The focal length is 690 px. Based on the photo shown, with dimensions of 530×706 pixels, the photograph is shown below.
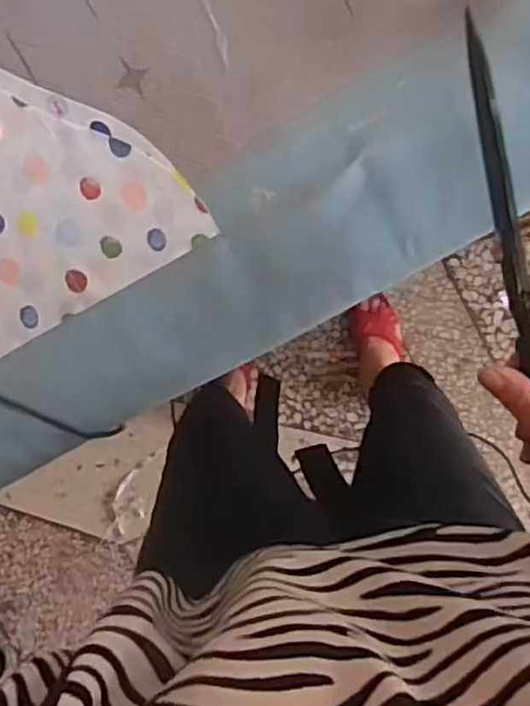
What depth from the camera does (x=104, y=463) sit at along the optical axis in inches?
58.19

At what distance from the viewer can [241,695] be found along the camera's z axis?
28.3 centimetres

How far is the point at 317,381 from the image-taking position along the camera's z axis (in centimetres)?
141.8

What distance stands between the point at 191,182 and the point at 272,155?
0.218ft

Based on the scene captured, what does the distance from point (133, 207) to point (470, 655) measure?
380mm

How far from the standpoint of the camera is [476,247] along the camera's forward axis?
4.443 ft

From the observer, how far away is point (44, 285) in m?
0.550

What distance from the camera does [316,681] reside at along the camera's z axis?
0.285 meters

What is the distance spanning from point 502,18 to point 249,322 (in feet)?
0.964

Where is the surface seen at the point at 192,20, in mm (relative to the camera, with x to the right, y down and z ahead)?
(-55, -252, 496)

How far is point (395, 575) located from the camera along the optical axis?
0.362 m

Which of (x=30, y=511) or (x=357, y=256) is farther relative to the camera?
(x=30, y=511)

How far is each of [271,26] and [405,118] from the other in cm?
12.3

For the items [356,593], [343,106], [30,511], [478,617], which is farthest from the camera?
[30,511]

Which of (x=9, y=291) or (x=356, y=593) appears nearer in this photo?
(x=356, y=593)

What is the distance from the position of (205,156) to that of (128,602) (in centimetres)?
31.6

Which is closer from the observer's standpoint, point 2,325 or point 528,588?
point 528,588

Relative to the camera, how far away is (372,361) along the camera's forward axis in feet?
4.401

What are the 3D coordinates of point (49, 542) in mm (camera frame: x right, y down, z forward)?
(-468, 405, 1549)

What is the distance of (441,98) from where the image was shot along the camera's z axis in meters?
0.493

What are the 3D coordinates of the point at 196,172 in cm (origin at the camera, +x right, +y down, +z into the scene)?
(-5.3, -14.0, 51.9)

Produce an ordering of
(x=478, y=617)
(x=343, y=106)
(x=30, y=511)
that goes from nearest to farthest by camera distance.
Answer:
1. (x=478, y=617)
2. (x=343, y=106)
3. (x=30, y=511)

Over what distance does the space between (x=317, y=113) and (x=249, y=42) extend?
74mm
